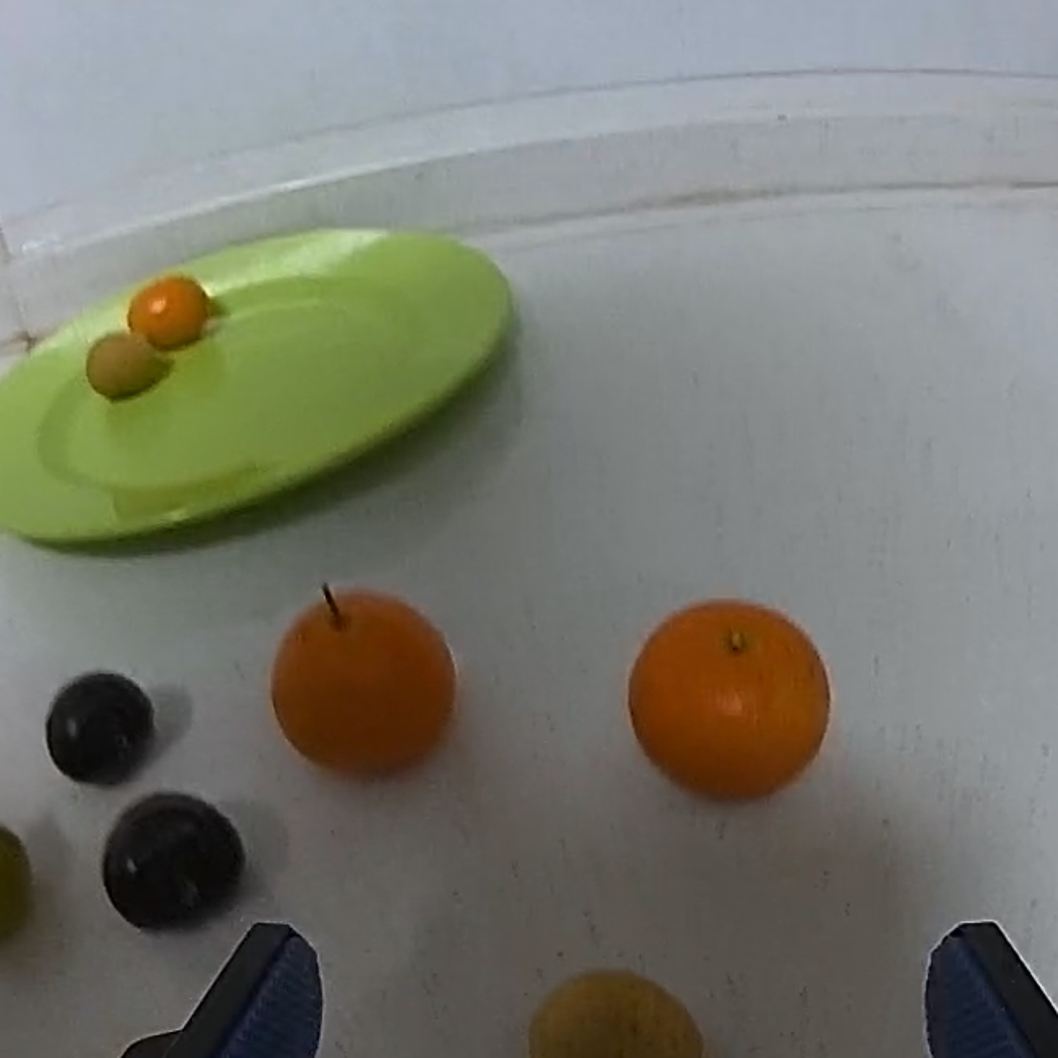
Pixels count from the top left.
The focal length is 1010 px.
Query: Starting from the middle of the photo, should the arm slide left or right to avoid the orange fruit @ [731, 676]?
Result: left
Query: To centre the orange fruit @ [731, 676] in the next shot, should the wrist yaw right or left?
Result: right
